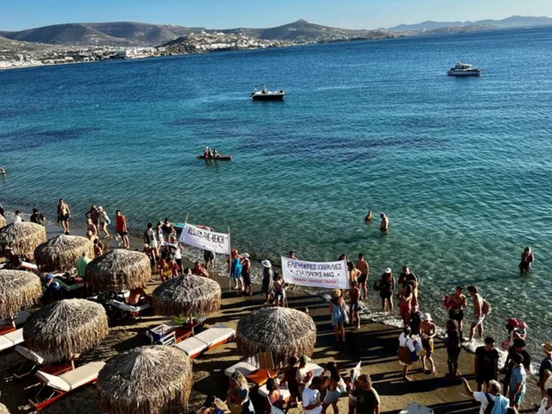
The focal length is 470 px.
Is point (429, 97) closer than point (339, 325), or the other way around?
point (339, 325)

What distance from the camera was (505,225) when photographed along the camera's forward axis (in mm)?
21726

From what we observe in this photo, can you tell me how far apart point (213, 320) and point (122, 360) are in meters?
5.07

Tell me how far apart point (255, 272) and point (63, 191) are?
19.1 m

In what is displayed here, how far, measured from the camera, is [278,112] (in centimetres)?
5991

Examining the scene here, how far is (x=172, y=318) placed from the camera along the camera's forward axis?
561 inches

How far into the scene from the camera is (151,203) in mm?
27606

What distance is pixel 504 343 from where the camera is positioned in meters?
11.2

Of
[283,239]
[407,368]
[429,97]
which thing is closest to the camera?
[407,368]

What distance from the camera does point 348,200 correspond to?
26.2m

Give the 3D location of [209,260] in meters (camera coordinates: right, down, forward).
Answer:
(-2.57, 2.07, 18.03)

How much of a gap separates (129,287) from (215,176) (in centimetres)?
1915

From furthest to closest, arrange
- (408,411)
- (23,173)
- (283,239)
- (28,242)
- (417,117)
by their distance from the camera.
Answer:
(417,117) > (23,173) > (283,239) > (28,242) > (408,411)

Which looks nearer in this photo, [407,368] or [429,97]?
[407,368]

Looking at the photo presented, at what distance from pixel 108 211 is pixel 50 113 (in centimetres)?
5248

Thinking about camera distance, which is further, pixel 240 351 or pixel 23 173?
pixel 23 173

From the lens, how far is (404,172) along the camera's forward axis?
30.7 meters

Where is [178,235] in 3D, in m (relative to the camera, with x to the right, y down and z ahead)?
(-4.64, 1.37, 22.19)

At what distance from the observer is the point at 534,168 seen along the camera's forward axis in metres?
29.9

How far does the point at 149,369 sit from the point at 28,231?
1110cm

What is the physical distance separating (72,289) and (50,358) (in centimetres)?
474

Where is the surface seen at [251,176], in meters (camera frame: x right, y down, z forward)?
(-1.68, -2.10, 32.13)

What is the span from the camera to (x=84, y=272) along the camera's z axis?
14.8 m
